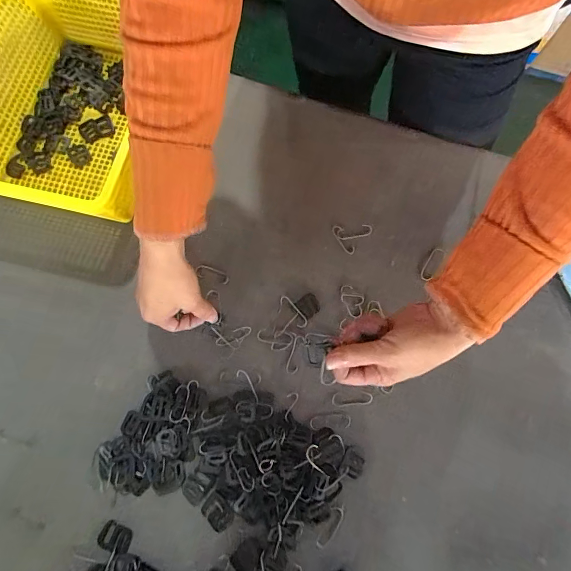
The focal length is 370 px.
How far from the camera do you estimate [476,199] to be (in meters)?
0.47

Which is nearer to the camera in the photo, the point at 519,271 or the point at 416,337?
the point at 519,271

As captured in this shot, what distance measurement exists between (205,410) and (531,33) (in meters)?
0.53

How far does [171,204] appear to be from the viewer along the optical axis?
0.31 meters

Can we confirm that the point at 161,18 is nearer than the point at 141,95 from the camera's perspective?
Yes

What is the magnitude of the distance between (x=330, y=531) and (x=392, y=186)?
1.324ft

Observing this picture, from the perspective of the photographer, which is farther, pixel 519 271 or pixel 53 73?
pixel 53 73

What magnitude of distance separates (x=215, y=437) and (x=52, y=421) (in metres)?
0.19

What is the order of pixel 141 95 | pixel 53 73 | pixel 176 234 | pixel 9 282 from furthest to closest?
1. pixel 53 73
2. pixel 9 282
3. pixel 176 234
4. pixel 141 95

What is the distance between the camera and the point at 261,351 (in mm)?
429

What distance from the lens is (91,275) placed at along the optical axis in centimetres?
45.7

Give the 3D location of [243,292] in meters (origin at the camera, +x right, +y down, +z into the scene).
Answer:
(-0.051, 0.009, 0.448)

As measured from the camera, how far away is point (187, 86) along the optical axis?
28.0 cm

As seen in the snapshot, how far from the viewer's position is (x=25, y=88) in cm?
49.6

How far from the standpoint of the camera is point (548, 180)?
262 mm

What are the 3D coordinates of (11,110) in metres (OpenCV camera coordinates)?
(-0.360, -0.230, 0.485)

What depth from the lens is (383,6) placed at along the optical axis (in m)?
0.36

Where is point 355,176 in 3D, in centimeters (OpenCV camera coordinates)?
(9.0, -14.0, 47.3)

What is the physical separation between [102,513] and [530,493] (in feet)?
1.49

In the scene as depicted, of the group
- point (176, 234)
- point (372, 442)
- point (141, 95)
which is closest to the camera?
point (141, 95)

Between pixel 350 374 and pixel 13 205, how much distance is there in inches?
18.65

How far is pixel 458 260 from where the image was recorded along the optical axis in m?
0.31

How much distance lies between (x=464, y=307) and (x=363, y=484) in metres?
0.22
